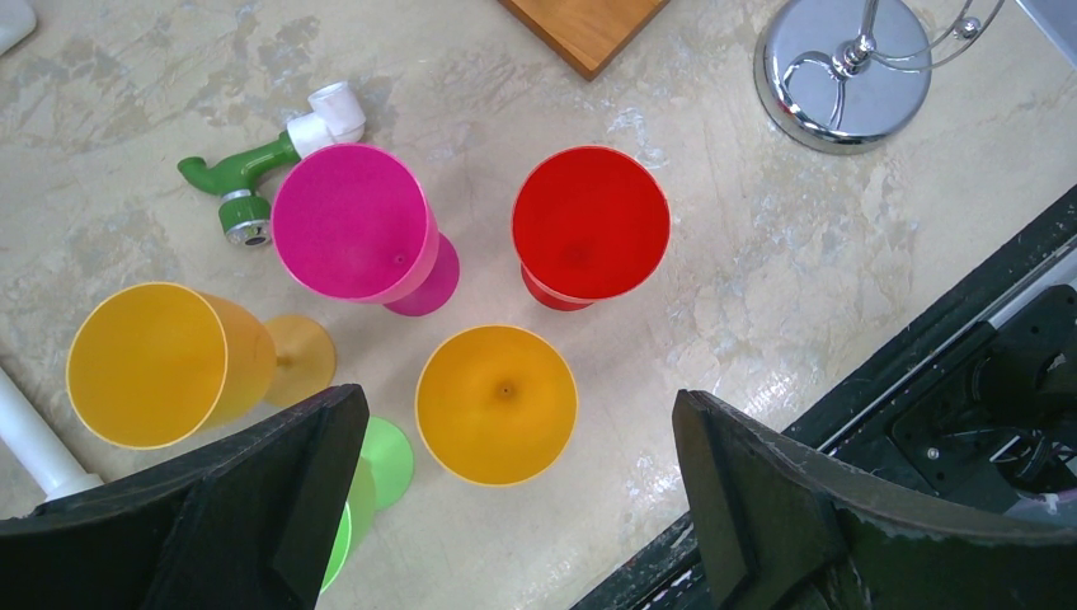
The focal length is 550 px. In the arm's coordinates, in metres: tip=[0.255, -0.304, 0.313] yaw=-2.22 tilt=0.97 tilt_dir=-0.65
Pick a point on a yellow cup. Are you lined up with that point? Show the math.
Yellow cup: at (177, 361)
Going straight down, the gripper lands at: (529, 388)
Gap right in the picture ≈ -0.217 m
Gap up in the picture ≈ 0.015 m
Picture right, in the arm's axes = (cos(yaw), sin(yaw)) = (cos(-2.22), sin(-2.22)) = (-0.605, -0.797)
Picture up, in the arm's axes = (-sin(yaw), cos(yaw)) = (0.797, -0.605)
Move = gap right · picture right + gap up · picture up = -0.217 · (-0.605, -0.797) + 0.015 · (0.797, -0.605) = (0.143, 0.164) m
Goal = tip + move = (0.255, -0.304) + (0.143, 0.164) = (0.398, -0.140) m
Distance to move = √(0.143² + 0.164²) = 0.218 m
Lined up (within 0.02 m)? 0.218 ≥ 0.02, so no
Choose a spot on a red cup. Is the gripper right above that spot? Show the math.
Red cup: at (592, 209)
Going straight down, the gripper lands at: (529, 388)
Gap right in the picture ≈ 0.038 m
Gap up in the picture ≈ 0.108 m
Picture right, in the arm's axes = (cos(yaw), sin(yaw)) = (cos(-2.22), sin(-2.22)) = (-0.605, -0.797)
Picture up, in the arm's axes = (-sin(yaw), cos(yaw)) = (0.797, -0.605)
Move = gap right · picture right + gap up · picture up = 0.038 · (-0.605, -0.797) + 0.108 · (0.797, -0.605) = (0.063, -0.096) m
Goal = tip + move = (0.255, -0.304) + (0.063, -0.096) = (0.318, -0.400) m
Distance to move = √(0.063² + (-0.096)²) = 0.115 m
Lined up (within 0.02 m)? 0.115 ≥ 0.02, so no
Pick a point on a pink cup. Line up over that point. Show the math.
Pink cup: at (365, 250)
Going straight down, the gripper lands at: (529, 388)
Gap right in the picture ≈ -0.112 m
Gap up in the picture ≈ 0.091 m
Picture right, in the arm's axes = (cos(yaw), sin(yaw)) = (cos(-2.22), sin(-2.22)) = (-0.605, -0.797)
Picture up, in the arm's axes = (-sin(yaw), cos(yaw)) = (0.797, -0.605)
Move = gap right · picture right + gap up · picture up = -0.112 · (-0.605, -0.797) + 0.091 · (0.797, -0.605) = (0.140, 0.034) m
Goal = tip + move = (0.255, -0.304) + (0.140, 0.034) = (0.395, -0.270) m
Distance to move = √(0.140² + 0.034²) = 0.144 m
Already lined up (within 0.02 m)? 0.144 ≥ 0.02, so no
